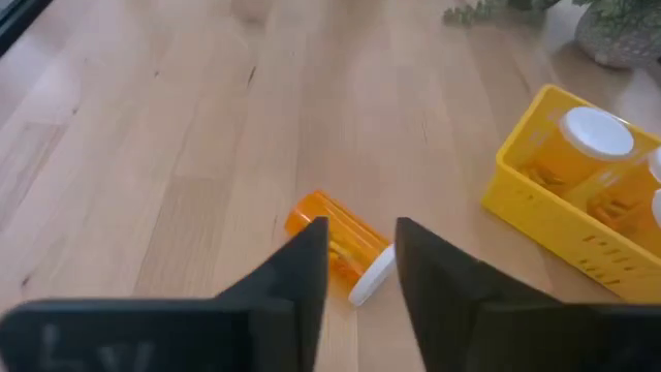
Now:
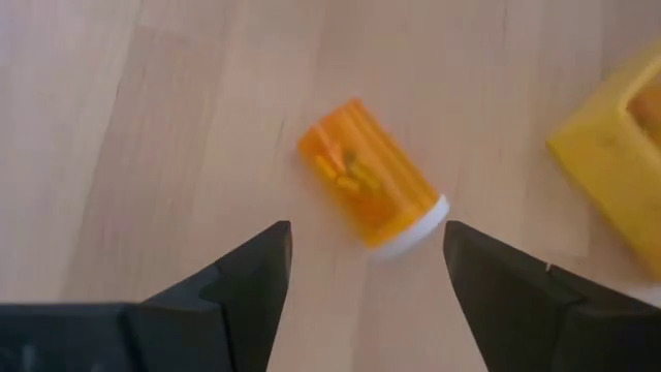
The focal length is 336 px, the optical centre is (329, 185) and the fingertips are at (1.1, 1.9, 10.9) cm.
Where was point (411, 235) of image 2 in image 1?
[373, 269]
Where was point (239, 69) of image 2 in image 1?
[242, 189]
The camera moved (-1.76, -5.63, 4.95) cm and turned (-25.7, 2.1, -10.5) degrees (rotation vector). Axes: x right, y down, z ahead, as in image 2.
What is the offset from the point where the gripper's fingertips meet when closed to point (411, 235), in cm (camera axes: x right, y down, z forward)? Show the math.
Same point in image 1: (373, 269)
Lens distortion: small
Without the rotation = (373, 269) rotated by (25.7, -2.1, 10.5) degrees = (358, 122)
Disparity in y = 122 - 235 = -113 px
Pixels from centre = 122 - 185 = -63 px
Depth = (focal length × move down - pixels from centre × move ahead) / disparity = (336 × (-5.63) - (-63) × 4.95) / (-113) = (-1891.68 - (-311.85)) / (-113) = -1579.83 / (-113) = 14.0 cm
Right of the camera = (x - centre x) × depth / focal length = (411 - 329) × 14.0 / 336 = 3.4 cm
Down from the camera = (y - centre y) × depth / focal length = (235 - 185) × 14.0 / 336 = 2.1 cm
From the fingertips = (right, down, depth) - fingertips = (3.4, 2.1, 14.0) - (1.1, 1.9, 10.9) = (2.3, 0.2, 3.1) cm
Is that point where the fingertips would close? no
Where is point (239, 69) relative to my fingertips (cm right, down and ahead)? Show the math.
Same point in image 1: (242, 189)
Lens distortion: small
Without the rotation = (242, 189) rotated by (25.7, -2.1, 10.5) degrees = (234, 8)
Disparity in y = 8 - 69 = -61 px
Pixels from centre = 8 - 185 = -177 px
Depth = (focal length × move down - pixels from centre × move ahead) / disparity = (336 × (-5.63) - (-177) × 4.95) / (-61) = (-1891.68 - (-876.15)) / (-61) = -1015.53 / (-61) = 16.6 cm
Right of the camera = (x - centre x) × depth / focal length = (239 - 329) × 16.6 / 336 = -4.4 cm
Down from the camera = (y - centre y) × depth / focal length = (69 - 185) × 16.6 / 336 = -5.7 cm
From the fingertips = (right, down, depth) - fingertips = (-4.4, -5.7, 16.6) - (1.1, 1.9, 10.9) = (-5.5, -7.6, 5.7) cm
Is that point where the fingertips would close? no
